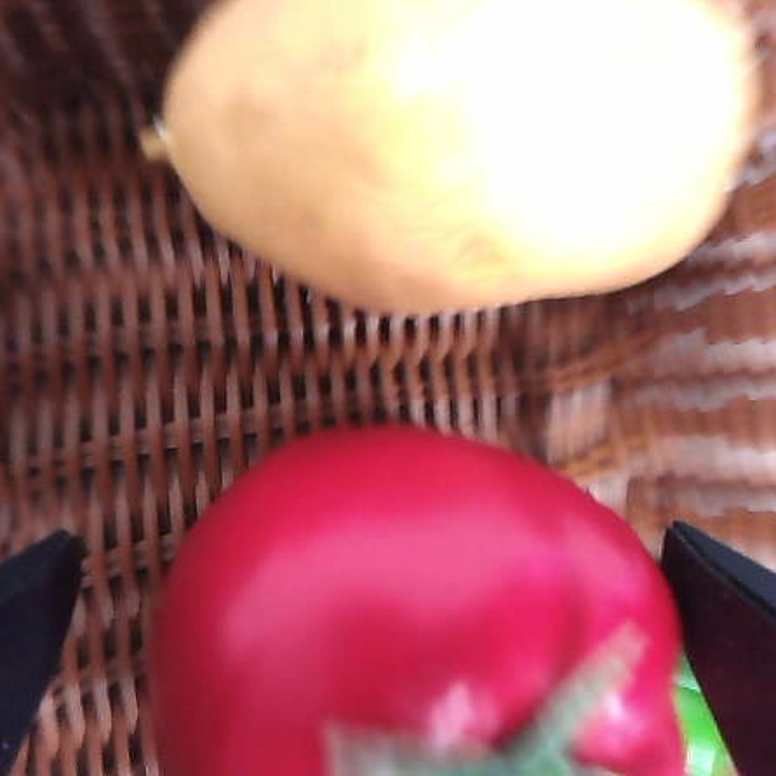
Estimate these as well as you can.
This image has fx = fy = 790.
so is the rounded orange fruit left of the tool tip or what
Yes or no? no
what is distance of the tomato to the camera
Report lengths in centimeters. 9.4
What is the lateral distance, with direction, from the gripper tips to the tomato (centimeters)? right 0.4
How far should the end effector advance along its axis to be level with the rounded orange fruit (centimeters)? 0.9
